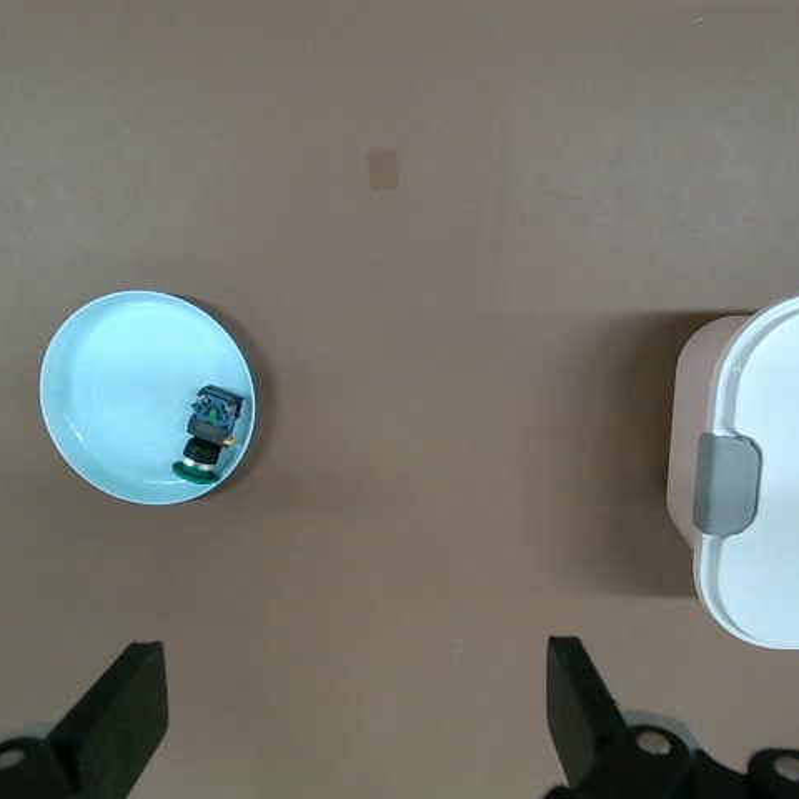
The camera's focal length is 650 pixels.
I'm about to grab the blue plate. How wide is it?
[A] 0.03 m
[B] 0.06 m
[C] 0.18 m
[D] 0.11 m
C
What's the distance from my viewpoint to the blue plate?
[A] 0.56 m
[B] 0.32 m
A
